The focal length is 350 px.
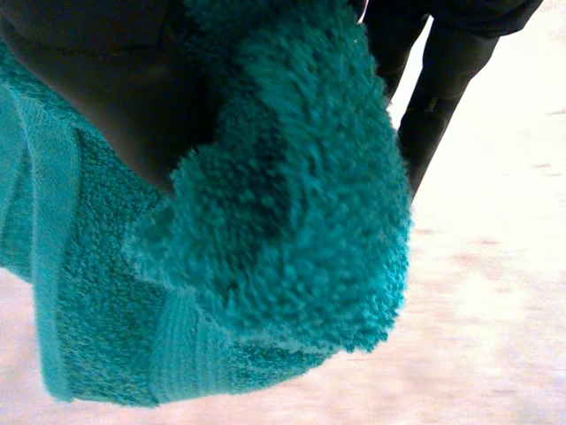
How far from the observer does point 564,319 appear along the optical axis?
17.78 inches

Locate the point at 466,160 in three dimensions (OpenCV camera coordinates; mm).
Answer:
(293, -77, 544)

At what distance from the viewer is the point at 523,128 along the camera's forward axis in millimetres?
559

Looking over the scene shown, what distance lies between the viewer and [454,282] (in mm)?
480

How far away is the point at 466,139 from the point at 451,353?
32.9 cm

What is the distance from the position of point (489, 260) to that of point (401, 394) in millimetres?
220

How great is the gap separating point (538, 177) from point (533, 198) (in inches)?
1.48

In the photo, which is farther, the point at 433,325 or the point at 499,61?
the point at 499,61

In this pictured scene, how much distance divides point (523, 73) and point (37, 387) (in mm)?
890

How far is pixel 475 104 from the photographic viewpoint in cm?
58.2

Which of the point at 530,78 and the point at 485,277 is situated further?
the point at 530,78

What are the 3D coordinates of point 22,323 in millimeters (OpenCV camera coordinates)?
(-358, 158, 480)

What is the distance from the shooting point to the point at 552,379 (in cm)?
42.9

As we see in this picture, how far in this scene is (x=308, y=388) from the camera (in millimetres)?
448

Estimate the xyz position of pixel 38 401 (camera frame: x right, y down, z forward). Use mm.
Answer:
(-314, 249, 449)

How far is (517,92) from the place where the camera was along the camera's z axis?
58.5cm

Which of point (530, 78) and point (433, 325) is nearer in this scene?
point (433, 325)

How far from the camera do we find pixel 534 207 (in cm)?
50.9

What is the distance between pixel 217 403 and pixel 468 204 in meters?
0.45

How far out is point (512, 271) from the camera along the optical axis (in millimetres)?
480

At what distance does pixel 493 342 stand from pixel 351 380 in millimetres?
193
